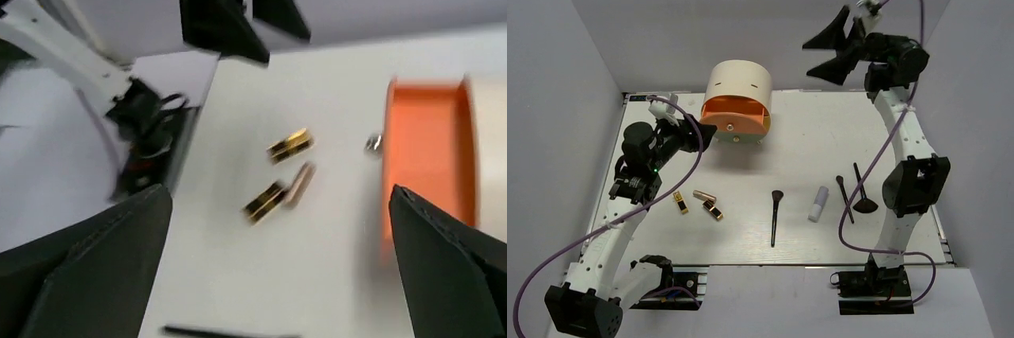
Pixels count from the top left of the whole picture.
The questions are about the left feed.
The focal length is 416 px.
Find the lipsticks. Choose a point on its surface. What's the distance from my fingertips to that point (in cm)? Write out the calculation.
Where the fingertips would meet: at (280, 193), depth ≈ 14.9 cm
Lipsticks: at (289, 144), depth ≈ 69.6 cm
Forward = object depth − fingertip depth = 69.6 − 14.9 = 54.7 cm
Right of the fingertips ≈ -0.8 cm
Down from the fingertips ≈ -2.1 cm
Straight-line distance = √(forward² + right² + down²) = √(54.7² + (-0.8)² + (-2.1)²) = 54.7 cm
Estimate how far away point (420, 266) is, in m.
0.114
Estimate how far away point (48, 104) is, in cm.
96.6
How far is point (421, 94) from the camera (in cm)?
47.3
